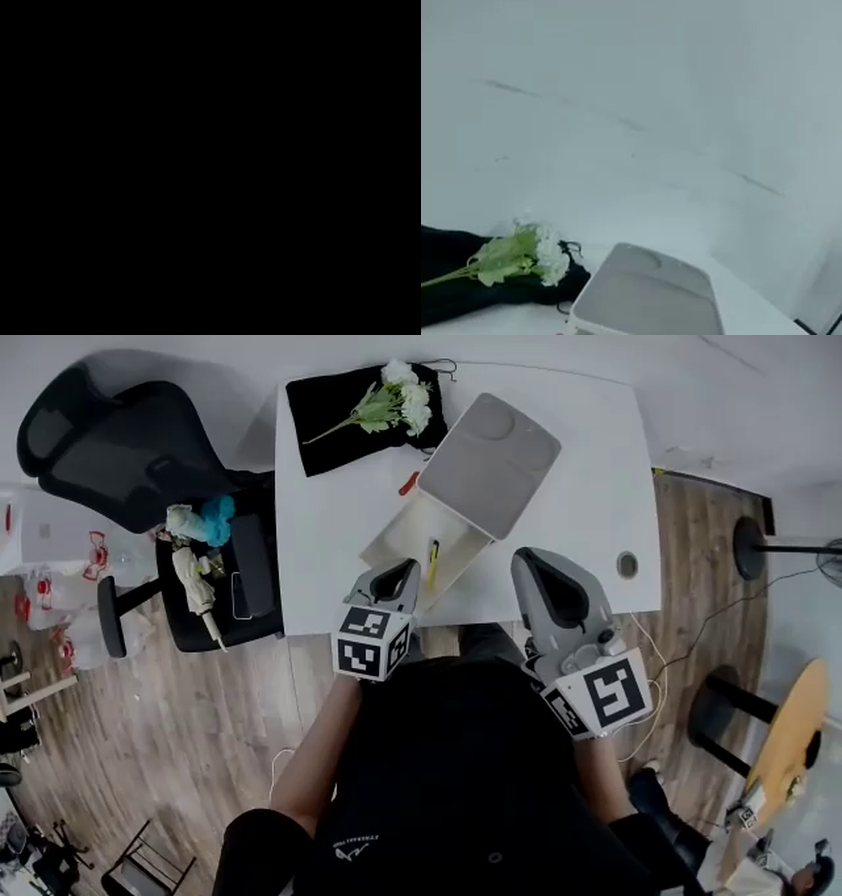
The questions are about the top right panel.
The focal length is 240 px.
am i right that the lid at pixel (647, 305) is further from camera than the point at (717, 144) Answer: no
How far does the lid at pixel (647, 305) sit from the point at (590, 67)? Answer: 0.452 meters
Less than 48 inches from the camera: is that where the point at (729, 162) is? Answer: yes
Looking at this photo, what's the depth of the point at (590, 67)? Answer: 0.496 meters
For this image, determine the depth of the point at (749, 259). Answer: 0.909 meters
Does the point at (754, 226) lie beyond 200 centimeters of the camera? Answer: no
